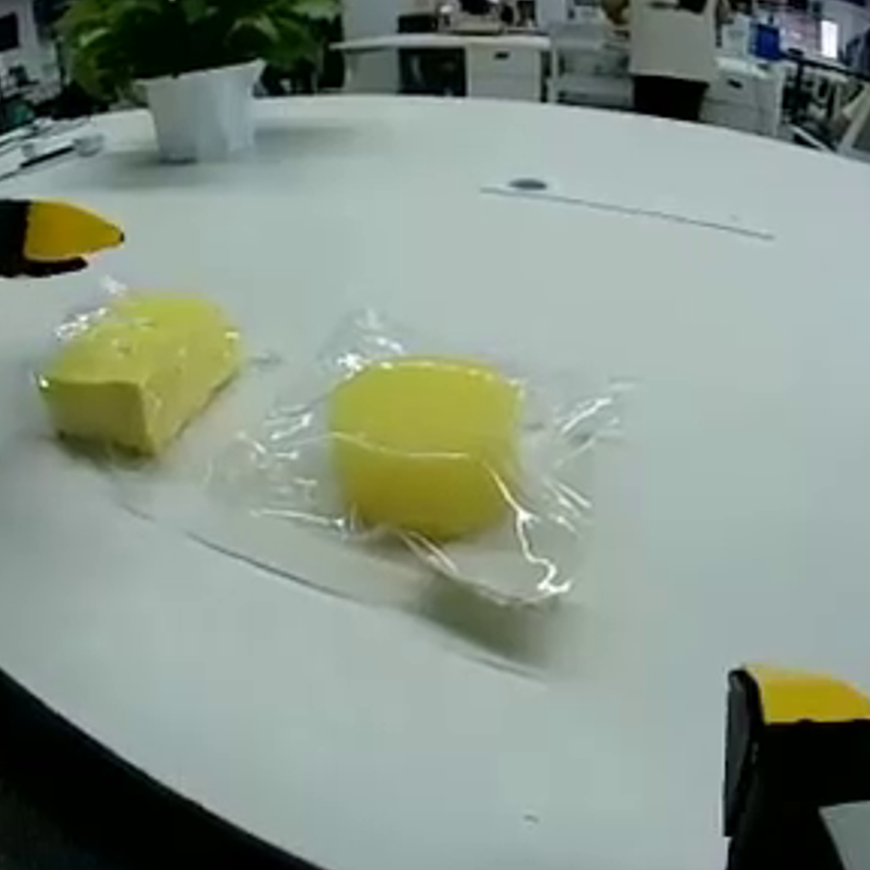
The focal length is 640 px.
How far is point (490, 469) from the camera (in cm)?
22.6
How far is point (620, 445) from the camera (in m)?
0.276
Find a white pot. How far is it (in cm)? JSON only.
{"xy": [203, 110], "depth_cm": 74.0}
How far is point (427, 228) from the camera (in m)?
0.520
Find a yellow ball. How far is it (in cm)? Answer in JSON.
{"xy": [424, 427], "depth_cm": 23.6}
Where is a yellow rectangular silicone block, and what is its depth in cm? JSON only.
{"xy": [143, 370], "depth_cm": 28.8}
